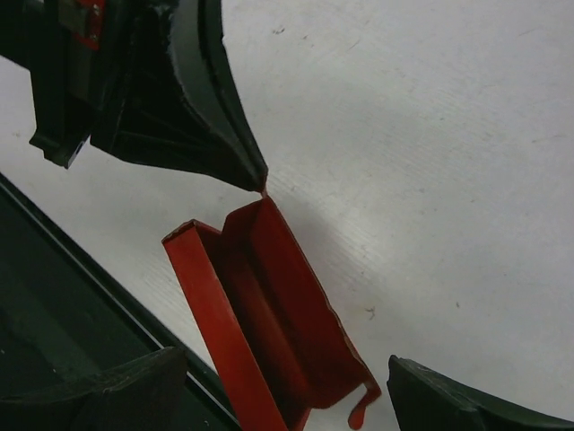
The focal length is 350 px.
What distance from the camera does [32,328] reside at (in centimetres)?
27.9

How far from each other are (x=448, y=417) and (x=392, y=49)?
0.285 m

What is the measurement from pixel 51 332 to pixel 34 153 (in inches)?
6.38

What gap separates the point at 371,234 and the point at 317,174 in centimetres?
6.3

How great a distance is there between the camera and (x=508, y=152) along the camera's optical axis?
262 mm

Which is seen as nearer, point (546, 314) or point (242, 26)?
point (546, 314)

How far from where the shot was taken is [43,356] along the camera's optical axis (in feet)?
0.893

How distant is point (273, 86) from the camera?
0.301 m

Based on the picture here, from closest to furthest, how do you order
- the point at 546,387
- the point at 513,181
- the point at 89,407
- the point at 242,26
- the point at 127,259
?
the point at 89,407 → the point at 546,387 → the point at 513,181 → the point at 127,259 → the point at 242,26

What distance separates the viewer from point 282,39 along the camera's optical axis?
0.310m

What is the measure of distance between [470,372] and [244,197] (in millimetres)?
201

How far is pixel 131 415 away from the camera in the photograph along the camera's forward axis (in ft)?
0.302

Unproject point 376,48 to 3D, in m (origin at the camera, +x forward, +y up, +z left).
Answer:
(0.297, 0.140, -0.077)

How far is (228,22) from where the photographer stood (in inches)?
12.69

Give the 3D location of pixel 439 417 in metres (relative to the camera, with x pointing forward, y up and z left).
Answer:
(0.090, -0.053, -0.040)

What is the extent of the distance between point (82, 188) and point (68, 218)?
2.8 cm

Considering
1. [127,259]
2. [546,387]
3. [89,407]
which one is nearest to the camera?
[89,407]

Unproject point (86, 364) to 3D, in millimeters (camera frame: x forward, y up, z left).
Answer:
(266, -114, 151)

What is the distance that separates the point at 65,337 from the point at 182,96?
9.21 inches

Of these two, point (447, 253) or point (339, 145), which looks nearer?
point (447, 253)

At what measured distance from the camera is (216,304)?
0.183 metres

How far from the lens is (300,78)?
0.981ft

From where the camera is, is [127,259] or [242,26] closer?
[127,259]
